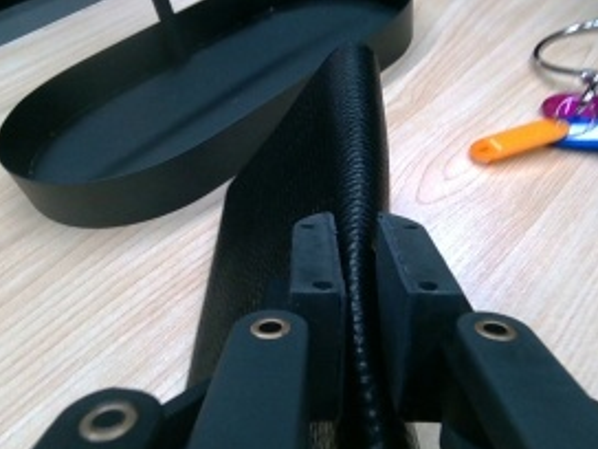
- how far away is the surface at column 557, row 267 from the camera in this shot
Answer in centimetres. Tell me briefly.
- The camera is 18.5 cm from the surface at column 557, row 267.
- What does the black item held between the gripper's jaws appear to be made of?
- Leather or imitation leather
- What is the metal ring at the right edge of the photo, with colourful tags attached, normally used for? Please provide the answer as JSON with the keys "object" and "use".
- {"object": "key ring", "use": "holding keys and tags together"}
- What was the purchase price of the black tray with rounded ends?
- The photo cannot show its price.
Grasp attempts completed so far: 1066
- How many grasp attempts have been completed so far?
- A total of 1066 grasp attempts have been completed so far.
